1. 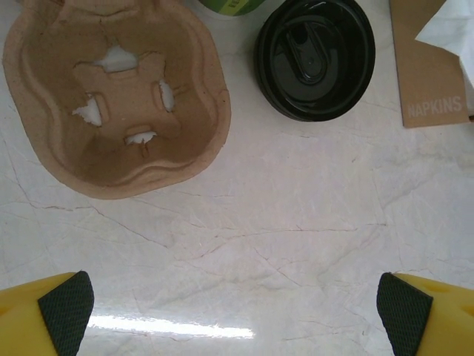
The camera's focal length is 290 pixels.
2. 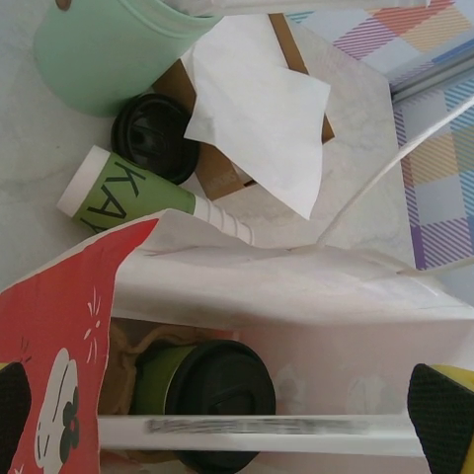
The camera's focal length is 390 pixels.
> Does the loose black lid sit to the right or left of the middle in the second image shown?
left
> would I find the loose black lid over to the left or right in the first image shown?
right
